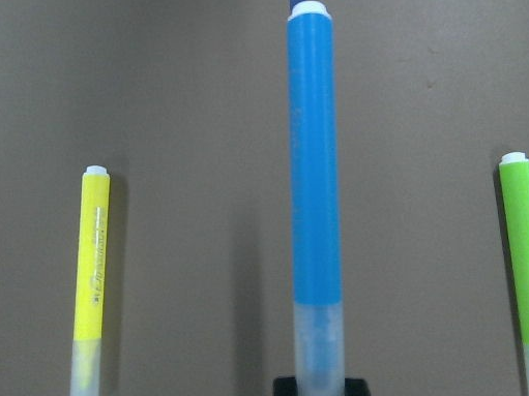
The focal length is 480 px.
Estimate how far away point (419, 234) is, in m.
0.26
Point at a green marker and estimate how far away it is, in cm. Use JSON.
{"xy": [527, 250], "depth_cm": 24.2}
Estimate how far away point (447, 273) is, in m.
0.26
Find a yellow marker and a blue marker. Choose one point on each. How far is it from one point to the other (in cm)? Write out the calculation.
Yellow marker: at (92, 250), depth ≈ 27.2 cm
Blue marker: at (314, 170), depth ≈ 14.6 cm
Offset across the image ≈ 12.8 cm
Depth offset = 27.2 - 14.6 = 12.6 cm
Distance = √(offset across the image² + depth offset²) = √(12.8² + 12.6²) = 18.0 cm
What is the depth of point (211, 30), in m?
0.31
